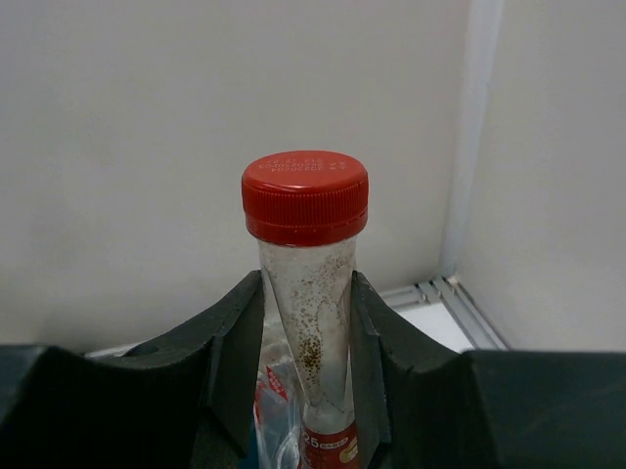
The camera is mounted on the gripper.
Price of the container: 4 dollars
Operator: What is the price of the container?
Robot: 4 dollars
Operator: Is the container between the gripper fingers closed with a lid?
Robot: Yes, it is.
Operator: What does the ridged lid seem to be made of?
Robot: Plastic
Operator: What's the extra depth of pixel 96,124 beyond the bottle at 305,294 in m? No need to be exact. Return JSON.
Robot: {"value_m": 0.35}
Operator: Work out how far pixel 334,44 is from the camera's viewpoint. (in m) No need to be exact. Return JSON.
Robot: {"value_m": 0.49}
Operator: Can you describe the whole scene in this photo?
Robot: Two dark gripper fingers reach up from the bottom of the view around a clear container with a red lid. Something in shiny clear wrapping is partly visible behind the fingers. The background is plain, pale walls meeting at a corner.
